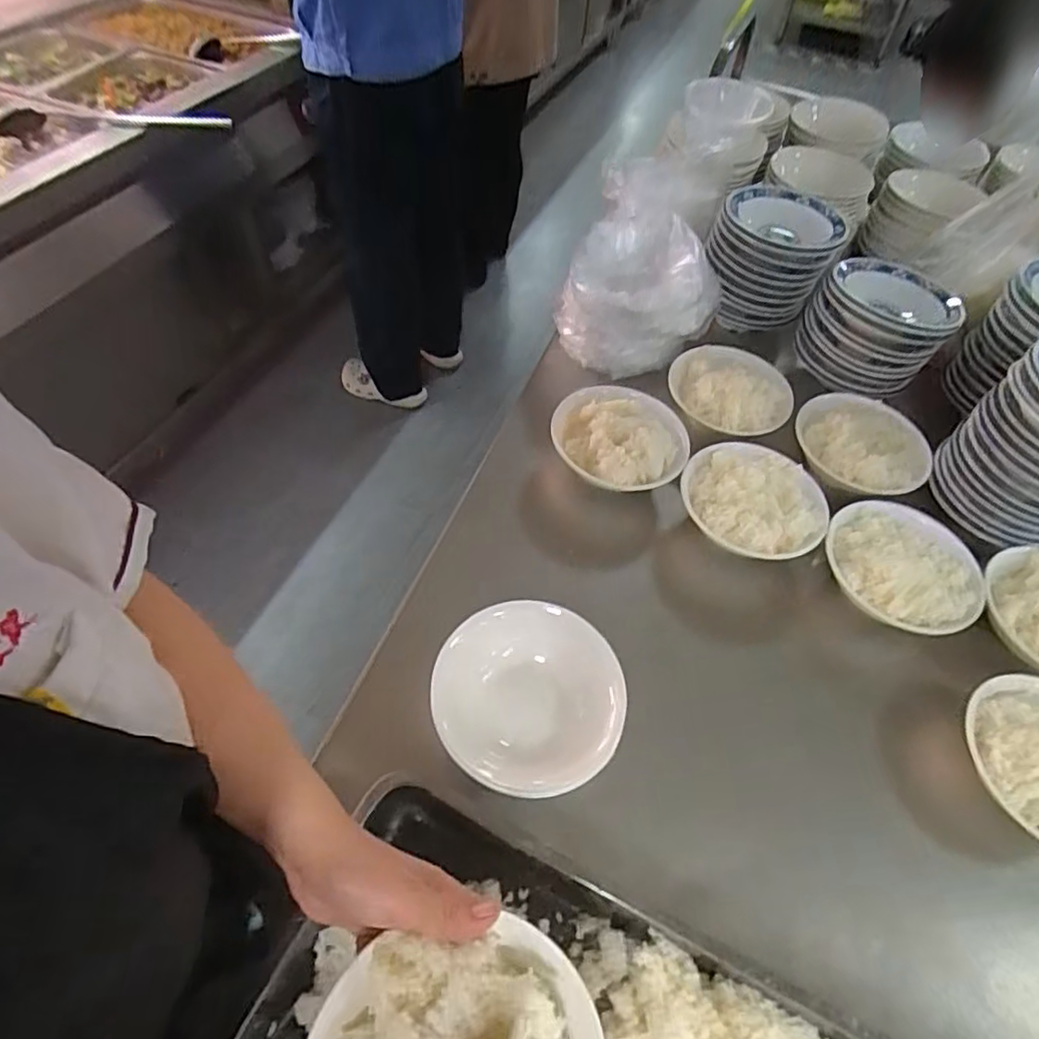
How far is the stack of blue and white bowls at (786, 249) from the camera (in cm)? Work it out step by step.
Edge pixels: (765, 183), (765, 331)
Real size ≈ 23.3 cm
Apparent size = 331 - 183 = 148 px
Focal length ≈ 640 px
Depth = focal length × real size / apparent size = 640 × 23.3 / 148 = 100.8 cm
